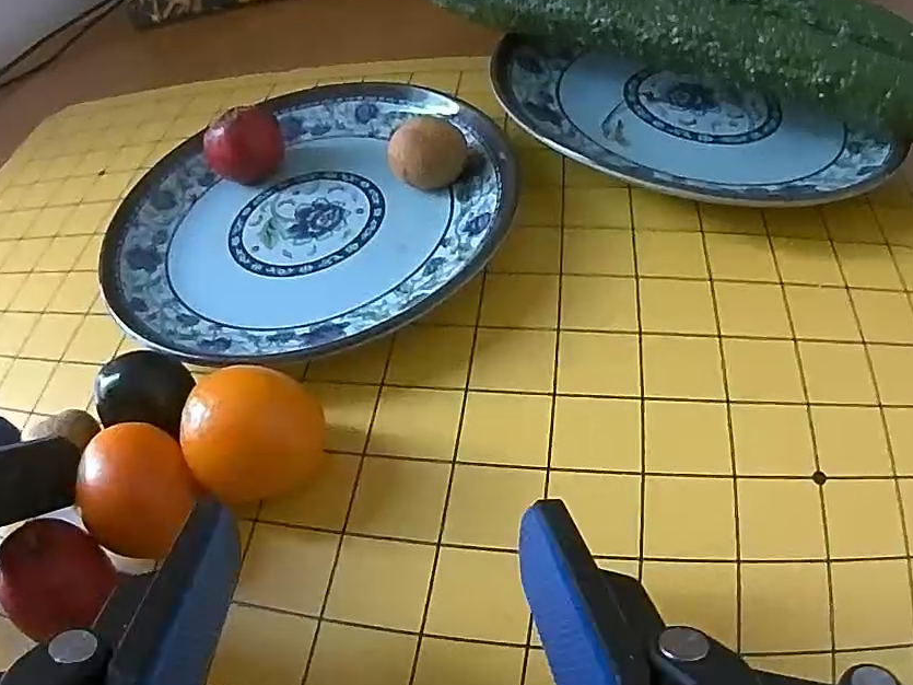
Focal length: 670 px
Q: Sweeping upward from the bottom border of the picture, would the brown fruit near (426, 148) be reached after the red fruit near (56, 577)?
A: Yes.
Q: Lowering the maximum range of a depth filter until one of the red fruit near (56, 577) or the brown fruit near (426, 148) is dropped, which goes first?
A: The brown fruit.
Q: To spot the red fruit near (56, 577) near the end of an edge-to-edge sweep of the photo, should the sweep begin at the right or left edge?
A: Right.
